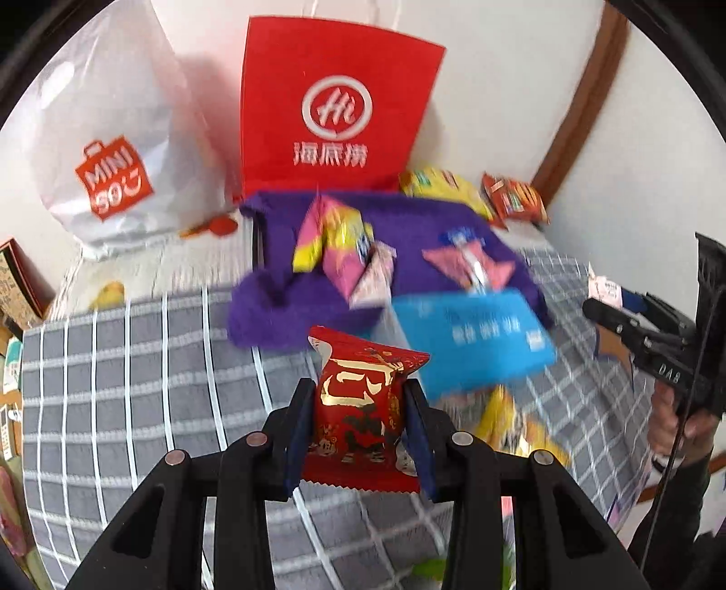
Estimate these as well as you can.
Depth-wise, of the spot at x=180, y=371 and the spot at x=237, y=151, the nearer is the spot at x=180, y=371.
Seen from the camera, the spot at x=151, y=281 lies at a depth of 9.7 in.
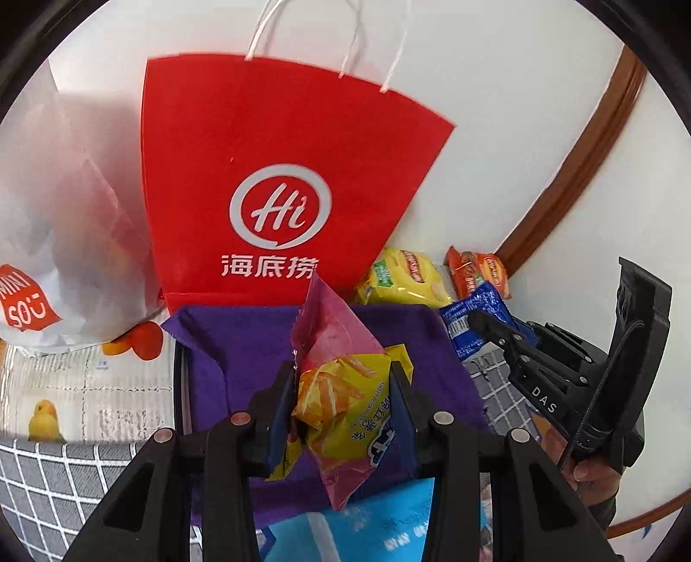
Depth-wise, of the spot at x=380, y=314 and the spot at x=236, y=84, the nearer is the spot at x=236, y=84.
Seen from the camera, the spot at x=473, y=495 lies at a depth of 1.7 in.
